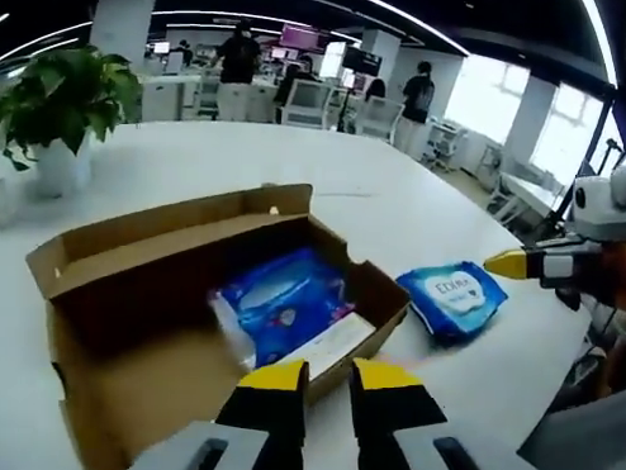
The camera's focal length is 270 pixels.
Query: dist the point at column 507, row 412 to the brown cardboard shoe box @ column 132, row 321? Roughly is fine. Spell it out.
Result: four hundred thirty-two millimetres
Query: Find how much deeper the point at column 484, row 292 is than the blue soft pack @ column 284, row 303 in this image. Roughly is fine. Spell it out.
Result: one hundred nine millimetres
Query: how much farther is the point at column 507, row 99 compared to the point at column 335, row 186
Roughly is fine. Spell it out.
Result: three thousand fifty-one millimetres
